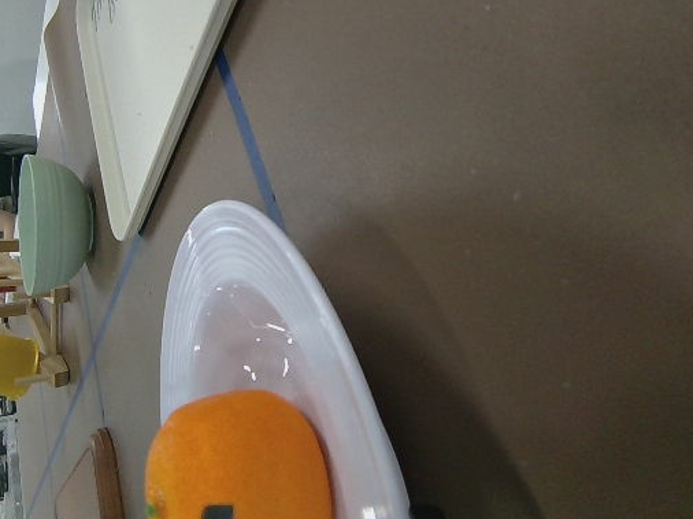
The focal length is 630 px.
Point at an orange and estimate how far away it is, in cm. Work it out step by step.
Position in the image: (241, 448)
Edge pixels: (148, 457), (322, 457)
Size in the image = 322 − 148 = 174 px
Actual size ≈ 5.4 cm
Depth = focal length × actual size ÷ size in the image = 630 × 5.4 ÷ 174 = 19.6 cm
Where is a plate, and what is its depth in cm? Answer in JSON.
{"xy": [251, 319], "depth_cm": 24.6}
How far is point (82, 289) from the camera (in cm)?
65.0
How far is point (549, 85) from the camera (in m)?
0.149
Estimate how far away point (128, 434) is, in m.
0.507
